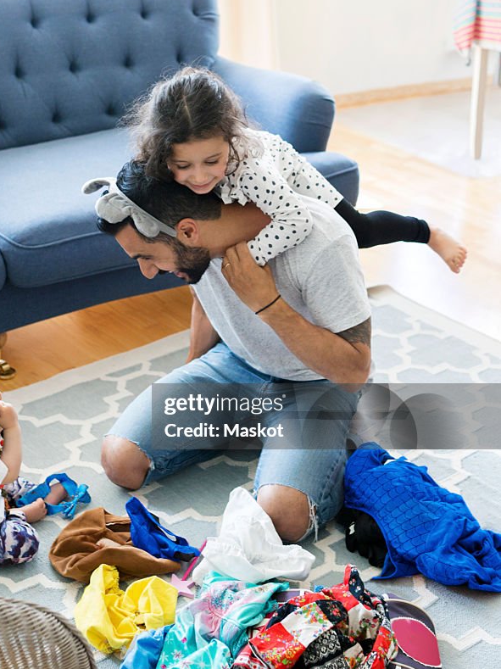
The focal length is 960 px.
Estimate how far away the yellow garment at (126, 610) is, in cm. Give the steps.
Opposite edges: (74, 610), (175, 610)
Real span ~ 18.6 cm
Span in pixels = 175 - 74 = 101 px
Depth = focal length * real span / span in pixels = 960 * 18.6 / 101 = 176.8 cm
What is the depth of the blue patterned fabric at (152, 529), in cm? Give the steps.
Opposite edges: (125, 504), (193, 559)
Real span ~ 17.3 cm
Span in pixels = sqrt((193 - 125)**2 + (559 - 504)**2) = 87 px
Depth = focal length * real span / span in pixels = 960 * 17.3 / 87 = 190.9 cm
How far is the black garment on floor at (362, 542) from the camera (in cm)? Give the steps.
Opposite edges: (355, 510), (372, 566)
Real span ~ 11.8 cm
Span in pixels = sqrt((372 - 355)**2 + (566 - 510)**2) = 59 px
Depth = focal length * real span / span in pixels = 960 * 11.8 / 59 = 192.0 cm
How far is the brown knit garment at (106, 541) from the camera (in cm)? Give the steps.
Opposite edges: (58, 574), (179, 563)
Real span ~ 23.7 cm
Span in pixels = sqrt((179 - 58)**2 + (574 - 563)**2) = 121 px
Depth = focal length * real span / span in pixels = 960 * 23.7 / 121 = 188.0 cm
